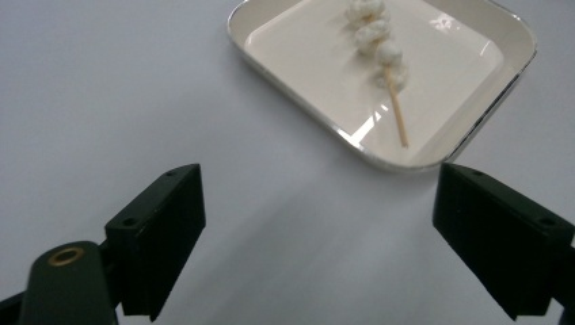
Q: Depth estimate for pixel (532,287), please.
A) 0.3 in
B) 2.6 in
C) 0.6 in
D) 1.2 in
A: B) 2.6 in
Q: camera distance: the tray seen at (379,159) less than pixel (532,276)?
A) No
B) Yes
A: A) No
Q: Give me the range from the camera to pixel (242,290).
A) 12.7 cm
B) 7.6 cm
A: A) 12.7 cm
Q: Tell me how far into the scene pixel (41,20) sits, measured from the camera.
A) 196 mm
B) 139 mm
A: A) 196 mm
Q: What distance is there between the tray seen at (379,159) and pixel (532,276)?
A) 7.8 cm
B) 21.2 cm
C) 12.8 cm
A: A) 7.8 cm
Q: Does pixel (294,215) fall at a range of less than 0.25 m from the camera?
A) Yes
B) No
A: A) Yes
